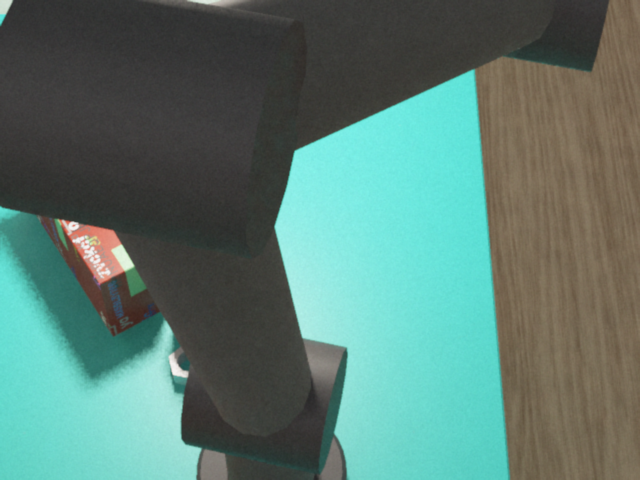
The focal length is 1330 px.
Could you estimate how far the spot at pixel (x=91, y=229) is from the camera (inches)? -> 46.3
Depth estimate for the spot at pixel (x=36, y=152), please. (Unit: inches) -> 19.6
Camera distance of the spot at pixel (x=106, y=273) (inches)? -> 45.3
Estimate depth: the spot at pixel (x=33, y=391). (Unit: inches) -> 46.9
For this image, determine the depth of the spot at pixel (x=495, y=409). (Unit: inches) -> 46.6
